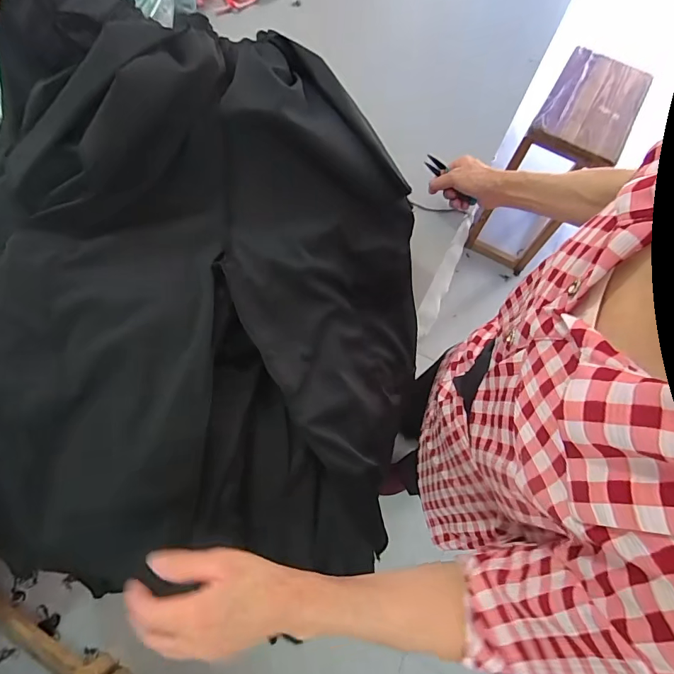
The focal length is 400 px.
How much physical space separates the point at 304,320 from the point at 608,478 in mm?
316

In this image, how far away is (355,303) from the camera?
499 millimetres

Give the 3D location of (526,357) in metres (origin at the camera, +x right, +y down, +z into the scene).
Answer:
(0.133, 0.014, 0.284)

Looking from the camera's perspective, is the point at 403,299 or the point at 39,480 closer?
the point at 39,480

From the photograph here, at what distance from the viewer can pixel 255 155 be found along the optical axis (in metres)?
0.41

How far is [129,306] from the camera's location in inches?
14.95

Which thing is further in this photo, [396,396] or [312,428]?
[396,396]

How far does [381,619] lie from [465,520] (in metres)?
0.19

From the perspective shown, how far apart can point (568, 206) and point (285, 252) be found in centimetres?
34.5

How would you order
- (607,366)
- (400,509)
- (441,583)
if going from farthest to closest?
(400,509) > (441,583) > (607,366)

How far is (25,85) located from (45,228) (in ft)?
0.53

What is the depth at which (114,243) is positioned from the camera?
1.274 ft

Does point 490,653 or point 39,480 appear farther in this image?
point 39,480

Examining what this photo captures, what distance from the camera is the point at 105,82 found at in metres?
0.35

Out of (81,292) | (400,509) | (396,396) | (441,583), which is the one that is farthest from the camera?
(400,509)

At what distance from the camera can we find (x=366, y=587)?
0.33m

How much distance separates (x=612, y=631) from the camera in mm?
183

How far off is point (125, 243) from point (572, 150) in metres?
1.12

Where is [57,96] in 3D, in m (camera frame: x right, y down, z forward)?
(-0.262, -0.225, 0.378)

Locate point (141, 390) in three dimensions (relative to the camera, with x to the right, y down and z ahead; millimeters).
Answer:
(-183, 50, 378)

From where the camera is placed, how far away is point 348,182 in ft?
1.47

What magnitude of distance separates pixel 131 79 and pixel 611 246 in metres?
0.40

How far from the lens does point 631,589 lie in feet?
0.58
